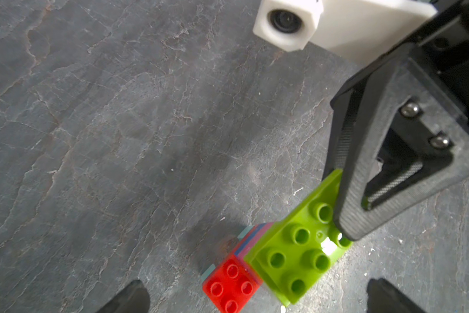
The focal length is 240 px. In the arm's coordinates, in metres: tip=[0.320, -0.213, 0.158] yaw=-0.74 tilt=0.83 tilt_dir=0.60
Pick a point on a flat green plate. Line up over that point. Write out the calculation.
Flat green plate: at (298, 256)
Where the gripper would land: (228, 266)
Offset right in the image ≈ 0.025 m
Offset up in the image ≈ 0.010 m
Image right, in the arm's axes = (cos(yaw), sin(yaw)) = (cos(-0.74), sin(-0.74)) = (0.738, -0.674)
Image up, in the arm's axes = (-sin(yaw), cos(yaw)) = (0.674, 0.738)
Move = offset right × image right + offset up × image up = 0.025 × (0.738, -0.674) + 0.010 × (0.674, 0.738) = (0.025, -0.009) m
Goal = tip + move = (0.320, -0.213) + (0.025, -0.009) = (0.345, -0.222) m
Distance to move = √(0.025² + (-0.009)²) = 0.027 m
Already lined up (within 0.02 m)? 0.027 ≥ 0.02, so no
